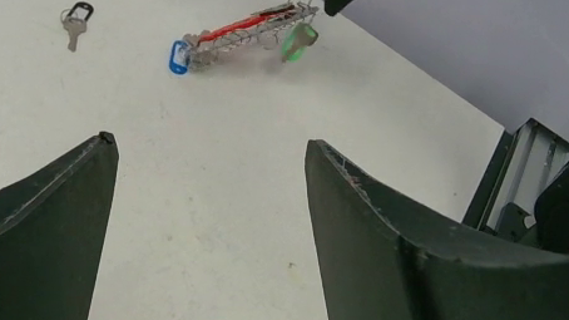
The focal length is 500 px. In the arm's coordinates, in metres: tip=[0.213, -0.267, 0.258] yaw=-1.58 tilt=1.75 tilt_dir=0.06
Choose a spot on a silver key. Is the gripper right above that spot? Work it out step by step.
Silver key: at (74, 25)
Where the gripper would land: below the picture
Offset right in the picture: about -0.100 m
Offset up in the picture: about 0.355 m
Picture right, in the arm's axes = (cos(yaw), sin(yaw)) = (cos(-1.58), sin(-1.58)) = (-0.009, -1.000)
Picture up, in the arm's axes = (-sin(yaw), cos(yaw)) = (1.000, -0.009)
Move = offset right * picture right + offset up * picture up = -0.100 * (-0.009, -1.000) + 0.355 * (1.000, -0.009) = (0.356, 0.097) m
Target = tip + move = (0.213, -0.267) + (0.356, 0.097) = (0.569, -0.170) m
Distance to move = sqrt(0.356^2 + 0.097^2) = 0.369 m
Lined up (within 0.02 m)? 0.369 >= 0.02, so no
